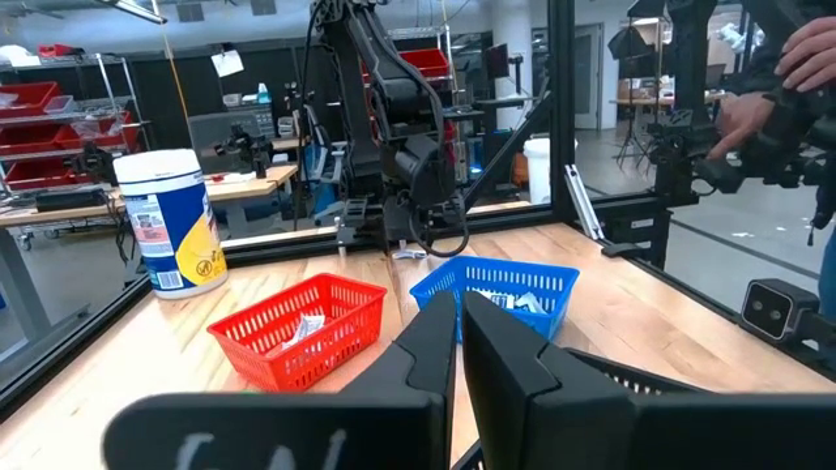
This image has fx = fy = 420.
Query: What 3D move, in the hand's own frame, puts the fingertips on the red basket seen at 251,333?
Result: 18.8 cm to the left; 18.6 cm down; 28.0 cm forward
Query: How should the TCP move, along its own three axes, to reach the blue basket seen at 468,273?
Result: 4.5 cm to the right; 16.1 cm down; 37.6 cm forward
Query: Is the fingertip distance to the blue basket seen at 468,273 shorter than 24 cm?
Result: No
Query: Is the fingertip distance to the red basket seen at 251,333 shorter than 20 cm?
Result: No
